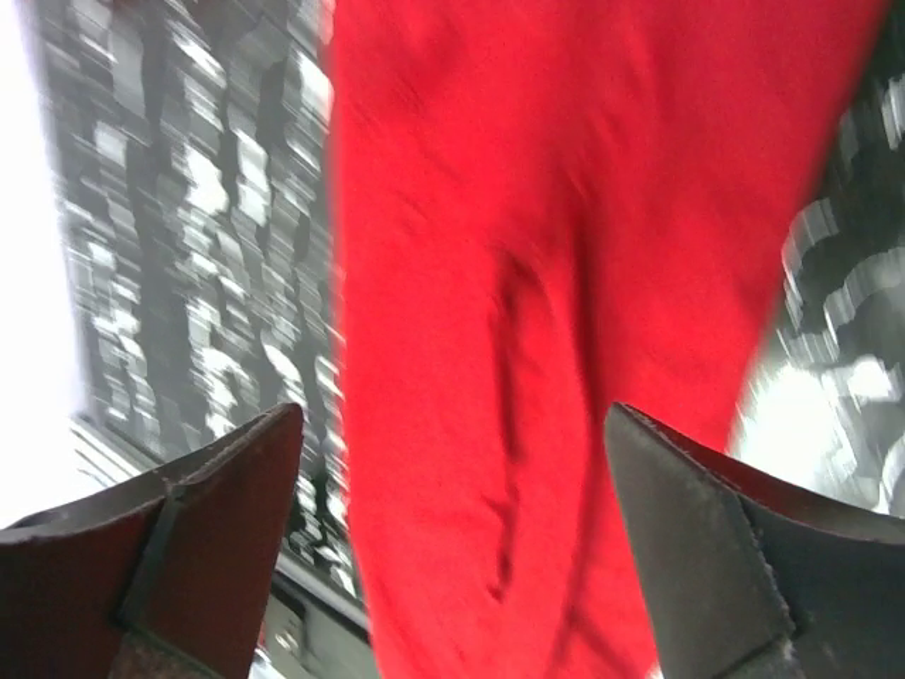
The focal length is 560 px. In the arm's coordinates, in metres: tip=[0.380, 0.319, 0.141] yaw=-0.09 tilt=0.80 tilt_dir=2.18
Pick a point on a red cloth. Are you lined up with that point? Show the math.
Red cloth: pixel (573, 180)
Where the gripper would land, going straight down: (603, 324)
Offset right in the image ~ -0.018 m
Offset up in the image ~ 0.062 m
Image right, in the arm's axes = (cos(yaw), sin(yaw)) = (cos(-0.09), sin(-0.09)) = (0.996, -0.090)
Image up, in the arm's axes = (-sin(yaw), cos(yaw)) = (0.090, 0.996)
Move = offset right * image right + offset up * image up = -0.018 * (0.996, -0.090) + 0.062 * (0.090, 0.996) = (-0.012, 0.063) m
Target = tip + move = (0.380, 0.319) + (-0.012, 0.063) = (0.368, 0.382) m
Distance to move = sqrt((-0.012)**2 + 0.063**2) = 0.064 m
Lined up (within 0.02 m)? 0.064 >= 0.02, so no
